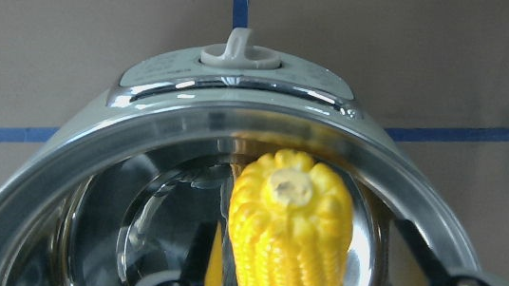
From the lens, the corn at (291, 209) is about seven inches away.
